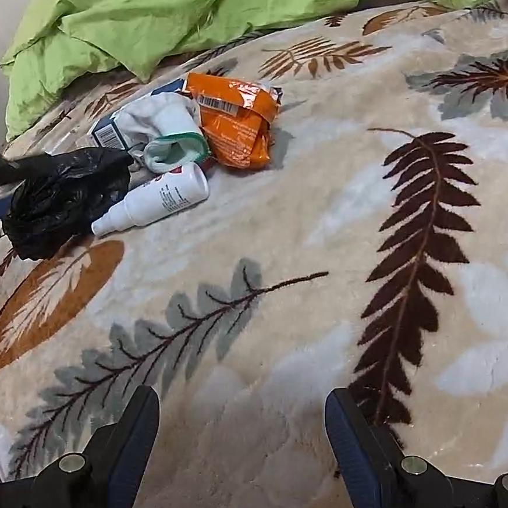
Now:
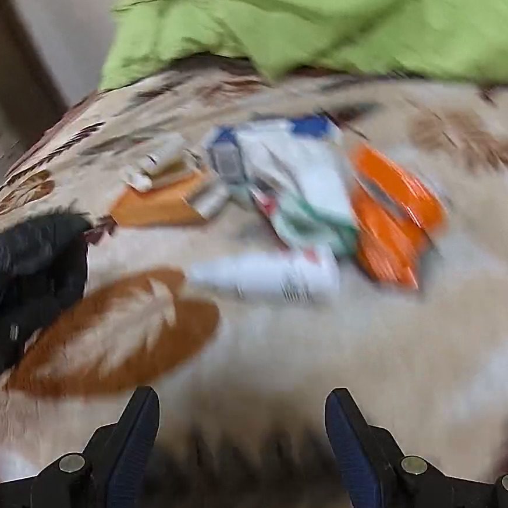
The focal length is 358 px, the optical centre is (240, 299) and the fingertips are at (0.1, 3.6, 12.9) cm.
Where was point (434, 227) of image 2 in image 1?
[279, 118]
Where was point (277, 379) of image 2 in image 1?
[173, 265]
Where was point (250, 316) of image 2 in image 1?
[144, 233]
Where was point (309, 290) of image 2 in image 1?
[181, 193]
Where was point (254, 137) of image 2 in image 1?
[121, 111]
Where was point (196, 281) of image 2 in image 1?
[102, 231]
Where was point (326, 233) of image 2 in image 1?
[183, 150]
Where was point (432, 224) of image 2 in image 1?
[271, 112]
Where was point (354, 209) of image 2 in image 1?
[199, 125]
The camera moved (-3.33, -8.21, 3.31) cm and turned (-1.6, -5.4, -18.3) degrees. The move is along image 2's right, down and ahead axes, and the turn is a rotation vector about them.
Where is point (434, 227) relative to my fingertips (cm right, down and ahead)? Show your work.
Same point in image 1: (279, 118)
Lens distortion: too large to triangulate
Estimated depth ≈ 18.3 cm
Right of the camera ≈ 11.2 cm
Down from the camera ≈ -4.1 cm
Offset = (right, down, depth) - fingertips = (11.2, -4.1, 18.3) - (0.1, 3.6, 12.9) = (11.1, -7.7, 5.4) cm
Would closing now pinch that exact spot? no
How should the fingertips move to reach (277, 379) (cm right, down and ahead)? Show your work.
Same point in image 1: (173, 265)
Lens distortion: small
Corrected for the turn = (173, 265) rotated by (1.6, 5.4, 18.3) degrees = (222, 242)
Disparity in y = 242 - 379 = -137 px
Pixels from centre = 242 - 299 = -57 px
Depth = (focal length * move down - pixels from centre * move ahead) / disparity = (358 * (-8.21) - (-57) * 3.31) / (-137) = (-2939.18 - (-188.67)) / (-137) = -2750.51 / (-137) = 20.1 cm
Right of the camera = (x - centre x) * depth / focal length = (277 - 240) * 20.1 / 358 = 2.1 cm
Down from the camera = (y - centre y) * depth / focal length = (379 - 299) * 20.1 / 358 = 4.5 cm
Offset = (right, down, depth) - fingertips = (2.1, 4.5, 20.1) - (0.1, 3.6, 12.9) = (2.0, 0.9, 7.2) cm
Would closing now pinch that exact spot? no
